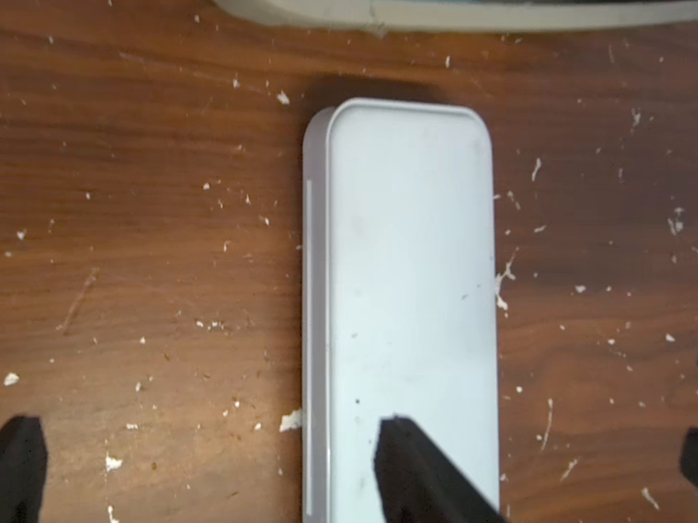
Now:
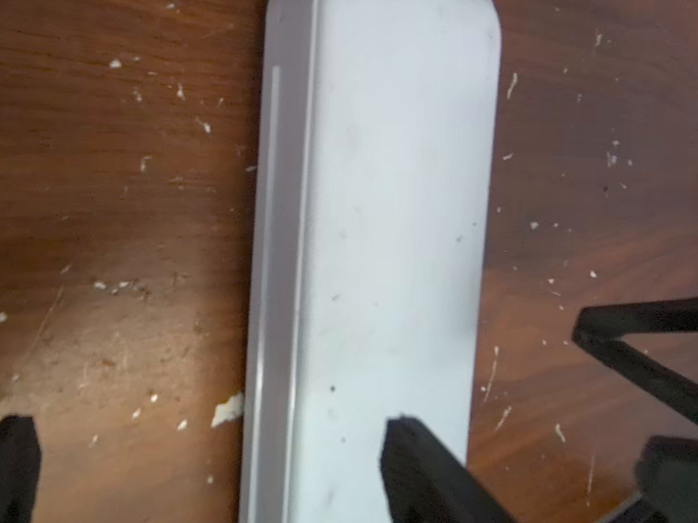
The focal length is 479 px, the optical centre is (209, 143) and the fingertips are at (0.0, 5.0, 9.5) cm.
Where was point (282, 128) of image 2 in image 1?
[314, 221]
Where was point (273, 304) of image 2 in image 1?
[315, 342]
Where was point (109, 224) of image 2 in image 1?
[204, 285]
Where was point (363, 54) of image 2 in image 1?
[364, 170]
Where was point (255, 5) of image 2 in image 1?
[296, 139]
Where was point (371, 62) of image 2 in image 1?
[370, 175]
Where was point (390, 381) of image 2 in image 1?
[408, 401]
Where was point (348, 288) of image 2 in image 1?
[364, 329]
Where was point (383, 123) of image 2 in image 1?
[383, 215]
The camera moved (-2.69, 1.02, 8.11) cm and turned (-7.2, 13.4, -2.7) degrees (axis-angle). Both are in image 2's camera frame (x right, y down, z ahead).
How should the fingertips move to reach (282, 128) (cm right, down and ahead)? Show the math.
In image 1: (314, 221)
Lens distortion: small
With the camera's turn undone = (314, 221) rotated by (7.2, -13.4, 2.7) degrees = (197, 161)
Parallax in x = 197 - 282 = -85 px
Pixels from centre = 197 - 209 = -12 px
Depth = (focal length * move right - pixels from centre * move ahead) / parallax = (479 * (-2.69) - (-12) * 8.11) / (-85) = (-1288.51 - (-97.32)) / (-85) = -1191.19 / (-85) = 14.0 cm
Right of the camera = (x - centre x) * depth / focal length = (282 - 209) * 14.0 / 479 = 2.1 cm
Down from the camera = (y - centre y) * depth / focal length = (128 - 143) * 14.0 / 479 = -0.4 cm
From the fingertips = (right, down, depth) - fingertips = (2.1, -0.4, 14.0) - (0.0, 5.0, 9.5) = (2.1, -5.4, 4.5) cm
Is that point where the fingertips would close? no
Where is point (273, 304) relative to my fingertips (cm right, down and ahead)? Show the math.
In image 1: (315, 342)
Lens distortion: small
With the camera's turn undone = (315, 342) rotated by (7.2, -13.4, 2.7) degrees = (192, 273)
Parallax in x = 192 - 273 = -81 px
Pixels from centre = 192 - 209 = -17 px
Depth = (focal length * move right - pixels from centre * move ahead) / parallax = (479 * (-2.69) - (-17) * 8.11) / (-81) = (-1288.51 - (-137.87)) / (-81) = -1150.64 / (-81) = 14.2 cm
Right of the camera ~ 1.9 cm
Down from the camera ~ 4.5 cm
From the fingertips = (right, down, depth) - fingertips = (1.9, 4.5, 14.2) - (0.0, 5.0, 9.5) = (1.9, -0.5, 4.7) cm
Is that point where the fingertips would close? no
